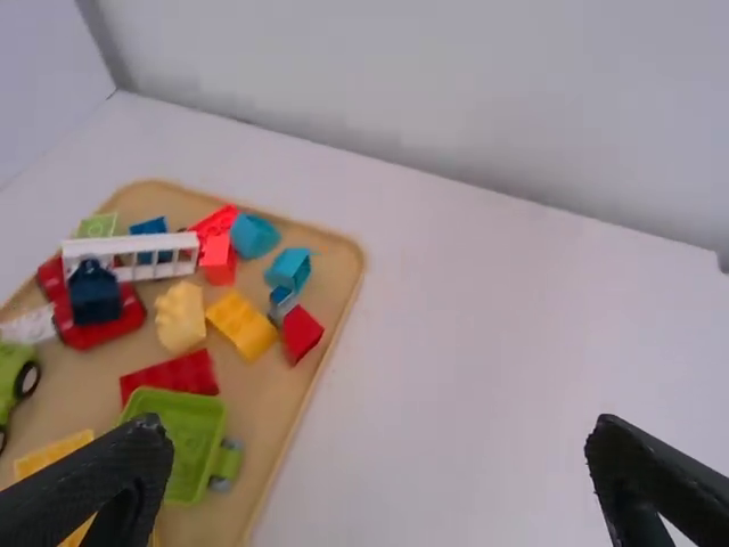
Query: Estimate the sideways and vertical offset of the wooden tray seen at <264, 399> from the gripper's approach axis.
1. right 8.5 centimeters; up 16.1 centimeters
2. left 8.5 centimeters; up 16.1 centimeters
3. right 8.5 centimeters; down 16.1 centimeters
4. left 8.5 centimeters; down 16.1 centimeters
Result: 4
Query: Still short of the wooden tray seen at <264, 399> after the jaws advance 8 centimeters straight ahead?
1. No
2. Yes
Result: 2
